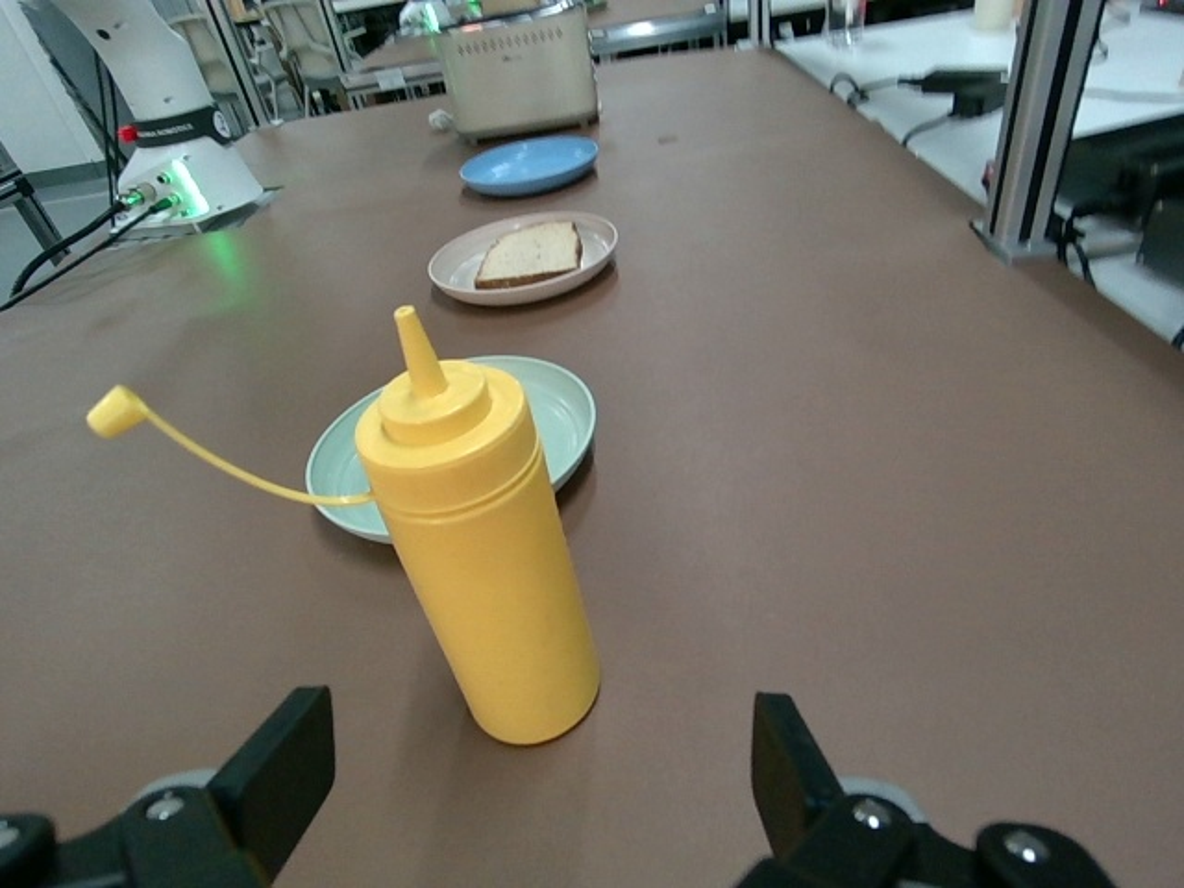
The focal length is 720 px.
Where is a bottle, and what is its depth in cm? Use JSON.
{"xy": [450, 448], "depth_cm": 22.3}
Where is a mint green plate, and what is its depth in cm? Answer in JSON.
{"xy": [557, 393], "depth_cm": 52.8}
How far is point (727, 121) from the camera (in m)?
1.122
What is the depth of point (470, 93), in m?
1.170
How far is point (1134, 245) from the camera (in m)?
0.621
